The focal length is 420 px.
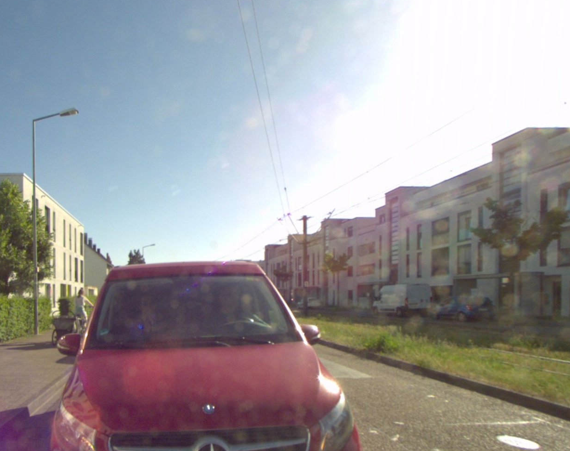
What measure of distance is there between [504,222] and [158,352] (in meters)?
25.0

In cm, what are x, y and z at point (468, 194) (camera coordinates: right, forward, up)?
(1422, 4157, 208)

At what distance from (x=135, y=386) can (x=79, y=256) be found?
134 ft

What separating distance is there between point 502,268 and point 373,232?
77.0 ft

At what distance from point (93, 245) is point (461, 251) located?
2047 inches

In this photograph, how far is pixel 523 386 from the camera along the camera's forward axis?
680 centimetres

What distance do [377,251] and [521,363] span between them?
1863 inches

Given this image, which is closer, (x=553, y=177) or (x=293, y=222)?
(x=293, y=222)

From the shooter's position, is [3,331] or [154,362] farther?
[3,331]

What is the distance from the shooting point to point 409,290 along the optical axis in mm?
33941

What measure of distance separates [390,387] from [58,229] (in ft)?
101

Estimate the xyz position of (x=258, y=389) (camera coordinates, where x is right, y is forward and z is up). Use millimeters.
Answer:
(-168, 2487, -983)

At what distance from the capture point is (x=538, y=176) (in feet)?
116

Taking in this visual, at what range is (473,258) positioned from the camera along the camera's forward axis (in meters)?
40.3

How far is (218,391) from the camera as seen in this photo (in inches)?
92.9

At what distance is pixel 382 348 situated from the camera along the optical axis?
34.5 ft

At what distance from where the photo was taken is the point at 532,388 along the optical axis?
6.81m

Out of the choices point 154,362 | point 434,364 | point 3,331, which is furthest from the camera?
point 3,331

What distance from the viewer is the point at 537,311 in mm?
31166

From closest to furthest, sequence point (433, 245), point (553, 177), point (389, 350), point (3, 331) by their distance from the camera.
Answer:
1. point (389, 350)
2. point (3, 331)
3. point (553, 177)
4. point (433, 245)

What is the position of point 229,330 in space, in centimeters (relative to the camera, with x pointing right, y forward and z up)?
(-55, 394, -99)

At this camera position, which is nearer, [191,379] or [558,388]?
[191,379]

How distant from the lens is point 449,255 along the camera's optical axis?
45457 millimetres
